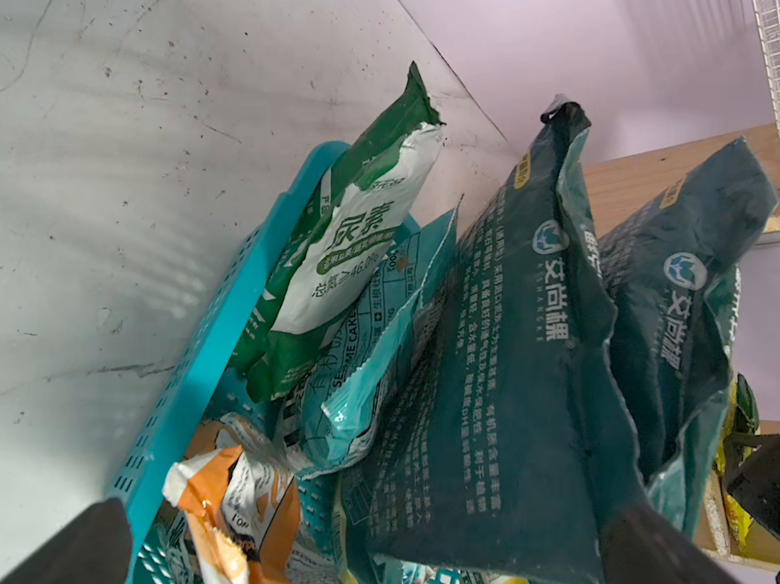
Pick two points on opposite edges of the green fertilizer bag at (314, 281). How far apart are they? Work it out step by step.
Physical span ≈ 21.3 cm
Endpoints: (249, 394), (426, 91)
Span in the image = sqrt((426 - 249)^2 + (394 - 91)^2) = 351 px
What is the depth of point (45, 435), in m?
0.268
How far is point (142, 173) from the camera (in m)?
0.324
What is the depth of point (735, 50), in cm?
54.9
